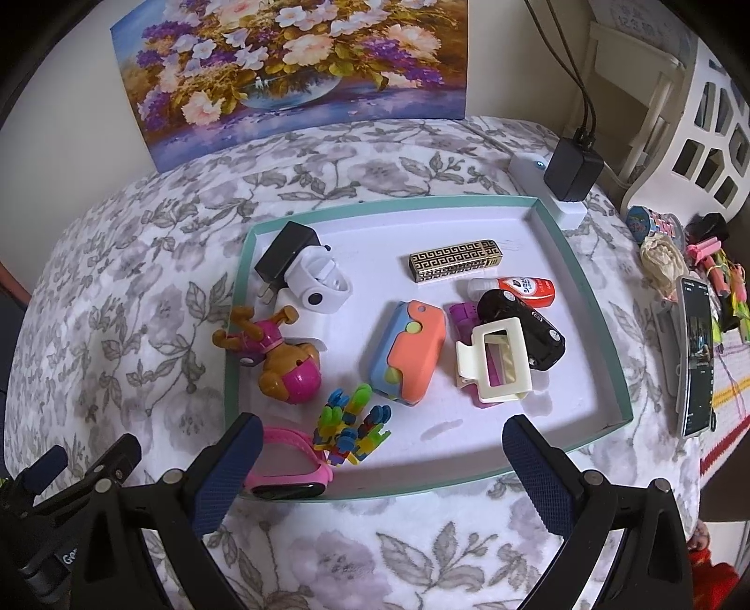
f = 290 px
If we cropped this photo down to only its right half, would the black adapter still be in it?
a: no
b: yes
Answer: b
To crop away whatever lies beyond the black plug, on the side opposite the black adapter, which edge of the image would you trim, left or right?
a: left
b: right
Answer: a
